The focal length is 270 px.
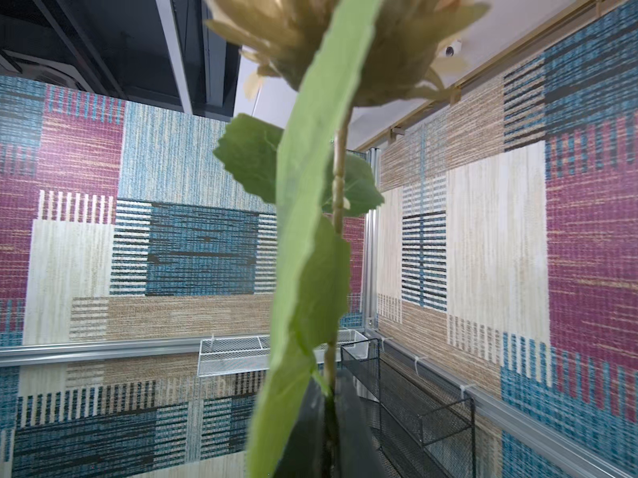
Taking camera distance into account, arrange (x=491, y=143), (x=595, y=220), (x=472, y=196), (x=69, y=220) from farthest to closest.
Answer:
(x=69, y=220) > (x=472, y=196) > (x=491, y=143) > (x=595, y=220)

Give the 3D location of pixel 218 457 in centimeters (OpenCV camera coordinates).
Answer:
(-26.3, 53.7, 72.5)

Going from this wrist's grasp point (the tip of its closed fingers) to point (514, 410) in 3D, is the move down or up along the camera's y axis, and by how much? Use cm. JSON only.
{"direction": "down", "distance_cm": 21.3}

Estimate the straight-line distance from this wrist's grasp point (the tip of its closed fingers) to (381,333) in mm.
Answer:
789

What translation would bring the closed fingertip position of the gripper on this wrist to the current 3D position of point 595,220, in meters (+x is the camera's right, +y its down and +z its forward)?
(0.374, -0.073, 0.255)

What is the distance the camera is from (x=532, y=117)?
0.423m

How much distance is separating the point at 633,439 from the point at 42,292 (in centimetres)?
102.7

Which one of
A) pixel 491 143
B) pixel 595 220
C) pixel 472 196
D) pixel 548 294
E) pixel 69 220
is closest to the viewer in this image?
pixel 595 220

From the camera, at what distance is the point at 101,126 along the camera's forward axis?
63.0 cm

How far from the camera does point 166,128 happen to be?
26.59 inches

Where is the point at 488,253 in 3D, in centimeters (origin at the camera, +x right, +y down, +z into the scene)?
(32.2, 2.6, 49.8)

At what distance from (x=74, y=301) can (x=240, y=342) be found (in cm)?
37.0

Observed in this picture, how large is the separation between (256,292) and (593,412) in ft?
2.258

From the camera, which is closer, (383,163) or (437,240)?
(437,240)

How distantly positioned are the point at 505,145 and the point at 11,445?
1.121 metres

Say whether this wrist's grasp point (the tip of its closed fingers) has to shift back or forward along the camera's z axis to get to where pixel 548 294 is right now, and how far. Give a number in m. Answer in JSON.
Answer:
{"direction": "forward", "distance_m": 0.309}

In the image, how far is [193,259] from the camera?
703 millimetres

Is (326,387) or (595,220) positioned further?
(595,220)

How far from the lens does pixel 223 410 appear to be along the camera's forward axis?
731 mm

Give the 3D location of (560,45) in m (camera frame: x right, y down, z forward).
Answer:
(0.365, -0.274, 0.387)

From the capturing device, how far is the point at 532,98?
16.65 inches

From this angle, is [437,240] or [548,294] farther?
[437,240]

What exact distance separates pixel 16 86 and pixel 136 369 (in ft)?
2.051

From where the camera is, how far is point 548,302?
40.5 centimetres

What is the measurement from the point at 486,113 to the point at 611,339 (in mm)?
392

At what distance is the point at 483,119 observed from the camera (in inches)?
19.94

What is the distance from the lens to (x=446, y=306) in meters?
0.594
